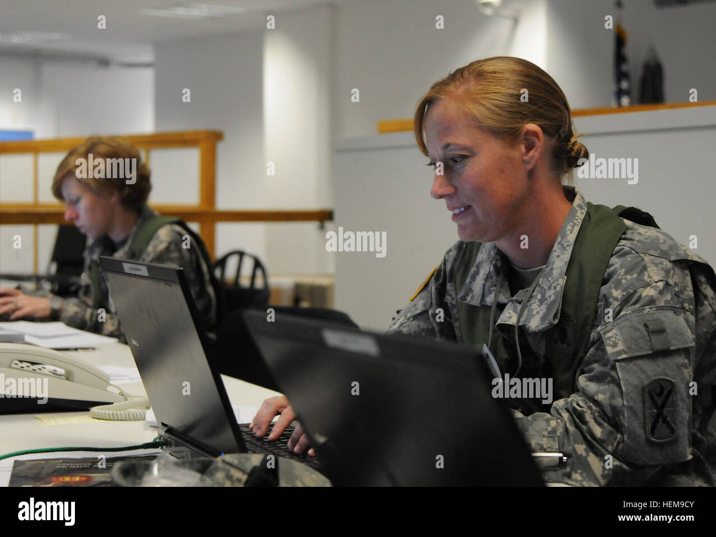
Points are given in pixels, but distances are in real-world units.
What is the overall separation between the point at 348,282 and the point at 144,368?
231 cm

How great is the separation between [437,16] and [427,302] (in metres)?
5.32

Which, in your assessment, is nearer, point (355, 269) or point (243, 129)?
point (355, 269)

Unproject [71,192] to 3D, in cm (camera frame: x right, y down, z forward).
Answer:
(-93, -25, 263)

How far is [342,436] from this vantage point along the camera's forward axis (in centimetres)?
76

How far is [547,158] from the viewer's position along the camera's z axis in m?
1.37

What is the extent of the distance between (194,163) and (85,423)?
13.6 ft

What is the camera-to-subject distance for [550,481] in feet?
3.46

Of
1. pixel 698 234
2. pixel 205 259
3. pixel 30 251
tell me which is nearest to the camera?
pixel 698 234

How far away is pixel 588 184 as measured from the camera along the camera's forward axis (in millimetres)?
2492

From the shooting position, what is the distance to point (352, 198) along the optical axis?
3.45 m

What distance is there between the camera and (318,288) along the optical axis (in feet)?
20.2

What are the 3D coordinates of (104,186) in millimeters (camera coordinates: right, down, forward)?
(-821, -265, 2615)

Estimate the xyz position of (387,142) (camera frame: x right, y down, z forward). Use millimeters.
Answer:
(118, -510, 3262)

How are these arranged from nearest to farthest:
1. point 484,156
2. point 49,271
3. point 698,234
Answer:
point 484,156 < point 698,234 < point 49,271

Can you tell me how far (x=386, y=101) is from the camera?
6.91 m

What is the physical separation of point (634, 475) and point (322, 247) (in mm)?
6385

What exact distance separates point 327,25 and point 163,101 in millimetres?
3033

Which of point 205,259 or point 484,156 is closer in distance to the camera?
point 484,156

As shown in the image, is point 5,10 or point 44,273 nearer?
point 44,273

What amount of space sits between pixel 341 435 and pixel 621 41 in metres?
6.27

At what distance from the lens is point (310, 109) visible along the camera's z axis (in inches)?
292

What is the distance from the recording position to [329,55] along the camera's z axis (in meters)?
7.28
